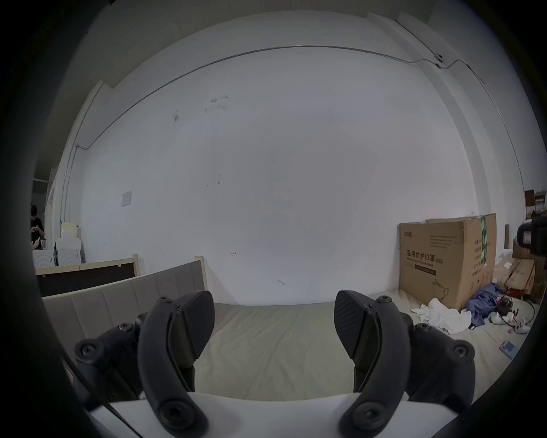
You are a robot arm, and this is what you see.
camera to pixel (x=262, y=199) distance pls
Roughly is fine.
44 in
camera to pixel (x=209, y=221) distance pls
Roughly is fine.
46 in
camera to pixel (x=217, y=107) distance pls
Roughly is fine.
49 in
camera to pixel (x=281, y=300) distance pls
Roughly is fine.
42 in
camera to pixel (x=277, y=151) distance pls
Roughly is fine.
45 in
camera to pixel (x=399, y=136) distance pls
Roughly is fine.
39 in
